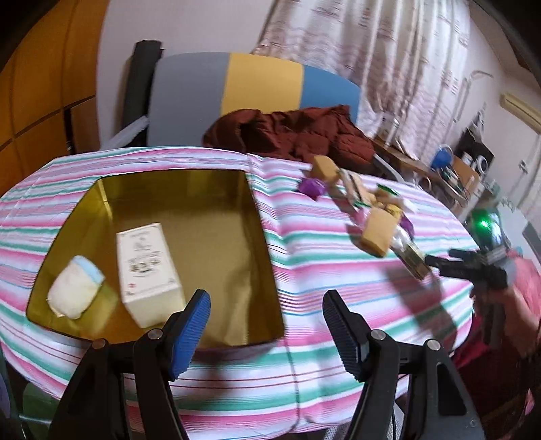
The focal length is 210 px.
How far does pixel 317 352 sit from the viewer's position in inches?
7.57

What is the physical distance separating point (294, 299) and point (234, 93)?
38.45 inches

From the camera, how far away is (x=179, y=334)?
7.3 centimetres

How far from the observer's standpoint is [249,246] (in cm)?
28.7

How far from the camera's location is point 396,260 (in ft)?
1.08

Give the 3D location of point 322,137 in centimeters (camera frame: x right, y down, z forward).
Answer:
(28.4, -49.7, 93.1)

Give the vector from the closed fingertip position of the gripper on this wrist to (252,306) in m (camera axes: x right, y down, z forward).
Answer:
(-0.014, 0.043, 0.093)

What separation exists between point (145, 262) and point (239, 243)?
143mm

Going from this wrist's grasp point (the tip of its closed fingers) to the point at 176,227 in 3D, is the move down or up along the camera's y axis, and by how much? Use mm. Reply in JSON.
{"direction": "up", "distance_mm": 48}

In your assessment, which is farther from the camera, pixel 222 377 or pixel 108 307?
pixel 108 307

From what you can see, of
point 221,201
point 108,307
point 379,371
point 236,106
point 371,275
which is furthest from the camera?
point 236,106

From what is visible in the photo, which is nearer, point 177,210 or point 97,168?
point 177,210

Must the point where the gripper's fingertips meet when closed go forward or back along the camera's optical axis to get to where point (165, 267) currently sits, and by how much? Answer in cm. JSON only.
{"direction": "forward", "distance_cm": 3.8}

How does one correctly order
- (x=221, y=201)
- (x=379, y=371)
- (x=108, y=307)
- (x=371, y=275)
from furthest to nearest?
(x=221, y=201) → (x=371, y=275) → (x=108, y=307) → (x=379, y=371)

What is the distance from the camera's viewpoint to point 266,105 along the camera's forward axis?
875 millimetres

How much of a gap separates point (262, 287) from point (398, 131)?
149.1cm

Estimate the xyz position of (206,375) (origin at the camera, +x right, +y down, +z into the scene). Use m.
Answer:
(-0.055, 0.130, 0.157)

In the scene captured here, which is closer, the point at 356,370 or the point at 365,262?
the point at 356,370

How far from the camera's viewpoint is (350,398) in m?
0.16

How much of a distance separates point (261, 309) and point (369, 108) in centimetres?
148.0

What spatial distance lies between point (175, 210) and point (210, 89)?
2.695ft

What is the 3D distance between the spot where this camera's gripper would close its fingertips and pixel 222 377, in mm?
109

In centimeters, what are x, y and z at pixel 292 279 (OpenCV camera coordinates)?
(3.5, 5.6, 26.4)

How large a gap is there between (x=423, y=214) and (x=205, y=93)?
3.426ft

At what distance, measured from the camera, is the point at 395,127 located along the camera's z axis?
107.7 cm

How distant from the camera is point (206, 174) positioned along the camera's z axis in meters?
0.33

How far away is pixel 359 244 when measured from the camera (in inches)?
13.28
